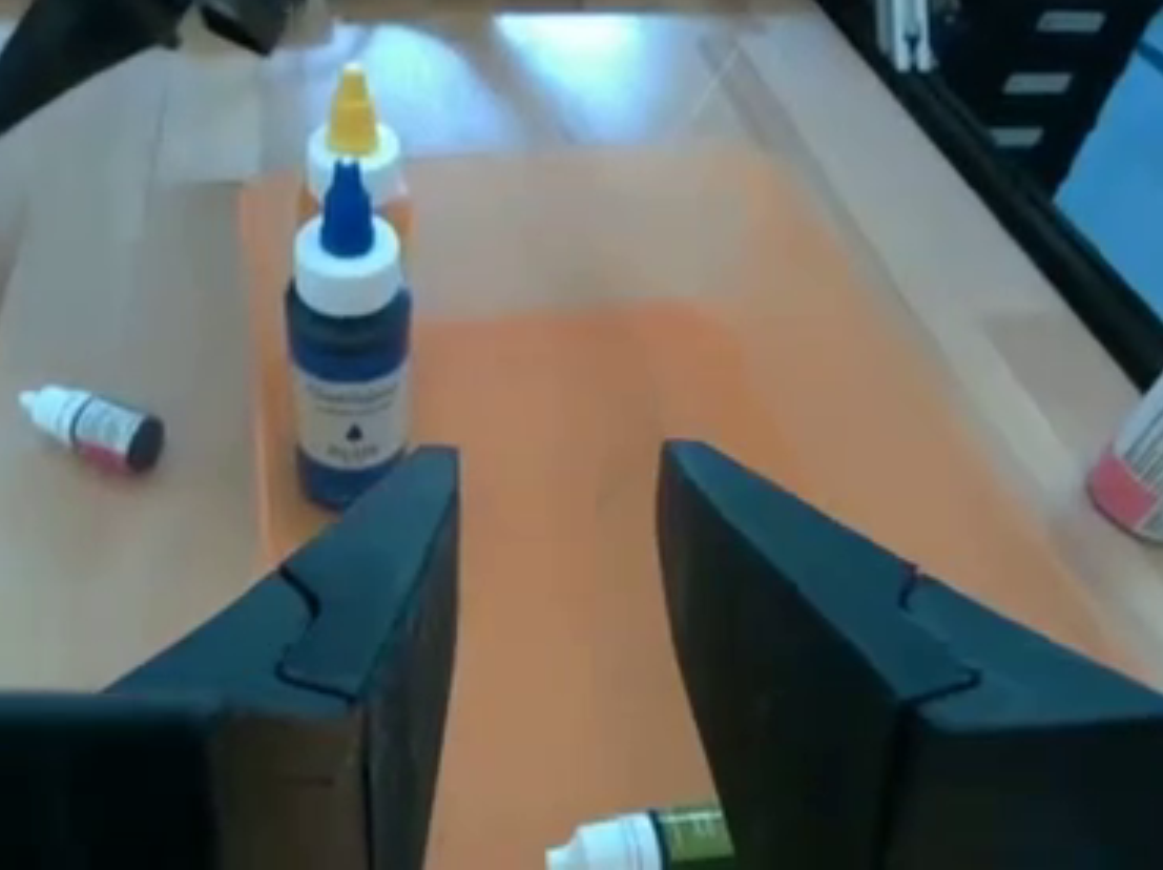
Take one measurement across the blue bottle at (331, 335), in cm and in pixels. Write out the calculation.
True span ≈ 3.2 cm
Edge pixels: (288, 335), (408, 335)
Span in pixels = 408 - 288 = 120 px
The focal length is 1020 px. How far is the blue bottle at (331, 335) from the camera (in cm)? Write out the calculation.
Distance = focal length × true span / span in pixels = 1020 × 3.2 / 120 = 27.2 cm
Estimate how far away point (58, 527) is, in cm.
30.9
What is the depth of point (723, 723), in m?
0.088
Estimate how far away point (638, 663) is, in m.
0.287
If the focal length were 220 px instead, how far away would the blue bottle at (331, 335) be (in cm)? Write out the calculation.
Distance = focal length × true span / span in pixels = 220 × 3.2 / 120 = 5.9 cm
